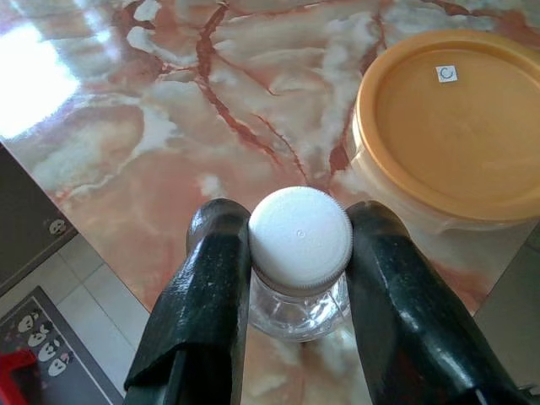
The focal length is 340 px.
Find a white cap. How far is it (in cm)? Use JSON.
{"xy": [300, 229], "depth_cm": 8.9}
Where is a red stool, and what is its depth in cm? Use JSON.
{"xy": [19, 359], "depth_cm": 84.5}
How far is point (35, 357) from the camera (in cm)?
87.4
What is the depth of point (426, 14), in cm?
29.5
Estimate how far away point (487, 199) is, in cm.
17.2
